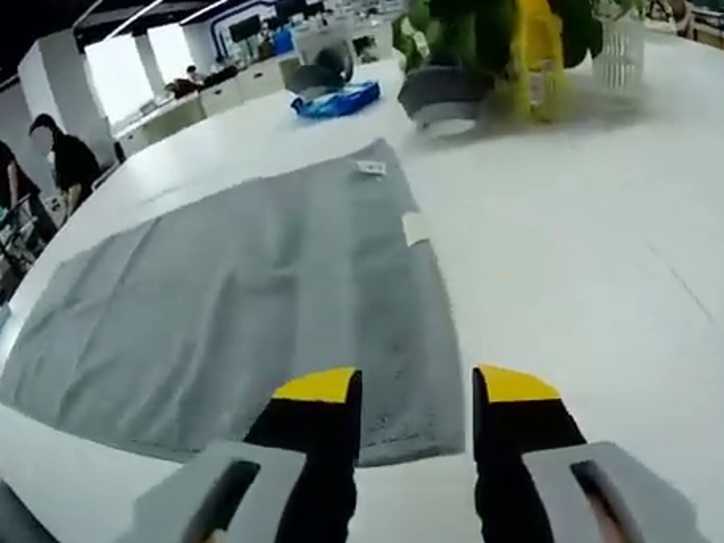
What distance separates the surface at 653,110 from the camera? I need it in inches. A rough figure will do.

Approx. 11 in.

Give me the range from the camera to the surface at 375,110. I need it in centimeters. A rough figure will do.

Approx. 51 cm.

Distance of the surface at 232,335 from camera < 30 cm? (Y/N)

Y.

